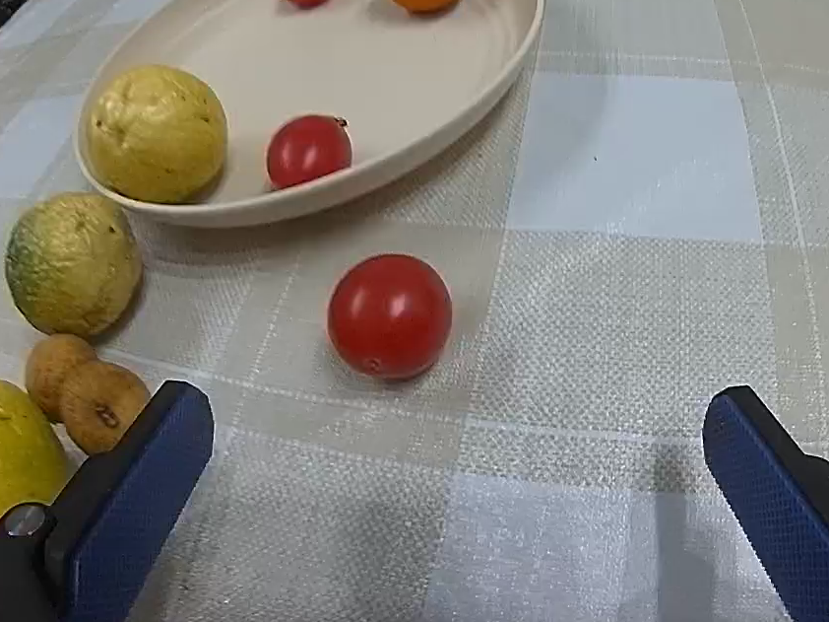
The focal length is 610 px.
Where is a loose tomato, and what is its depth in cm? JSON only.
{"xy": [390, 316], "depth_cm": 13.4}
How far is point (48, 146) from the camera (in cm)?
25.7
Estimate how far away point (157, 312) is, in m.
0.176
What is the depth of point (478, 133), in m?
0.204
